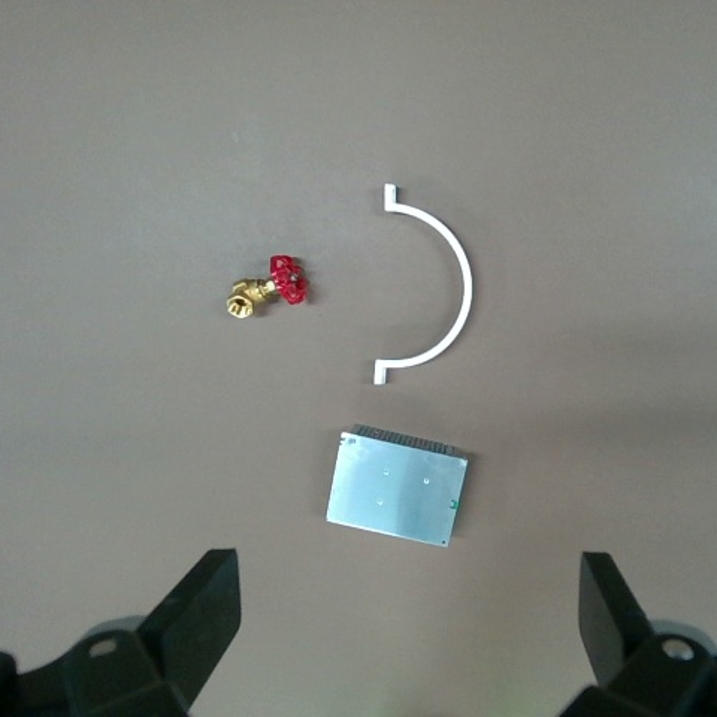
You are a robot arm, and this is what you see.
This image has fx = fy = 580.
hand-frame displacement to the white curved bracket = 5.3 cm left, 2.5 cm up, 42.7 cm forward
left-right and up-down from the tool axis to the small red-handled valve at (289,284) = 14.2 cm left, 10.5 cm up
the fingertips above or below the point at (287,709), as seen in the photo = Above
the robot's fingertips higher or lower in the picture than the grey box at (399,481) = Lower
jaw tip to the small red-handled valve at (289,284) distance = 44.4 cm
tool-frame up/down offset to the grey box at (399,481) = 9.4 cm down
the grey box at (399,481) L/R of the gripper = Left
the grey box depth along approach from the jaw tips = 41.9 cm
